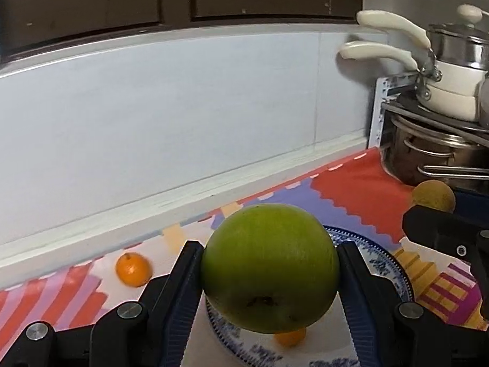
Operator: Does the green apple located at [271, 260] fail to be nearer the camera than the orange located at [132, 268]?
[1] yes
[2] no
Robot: 2
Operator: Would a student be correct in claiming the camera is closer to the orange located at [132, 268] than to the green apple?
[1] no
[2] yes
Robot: 1
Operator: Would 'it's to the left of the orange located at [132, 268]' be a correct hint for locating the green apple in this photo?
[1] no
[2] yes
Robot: 1
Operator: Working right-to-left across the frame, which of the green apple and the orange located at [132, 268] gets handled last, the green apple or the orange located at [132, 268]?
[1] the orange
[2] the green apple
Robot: 1
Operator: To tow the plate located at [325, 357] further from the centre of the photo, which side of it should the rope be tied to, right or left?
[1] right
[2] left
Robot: 1
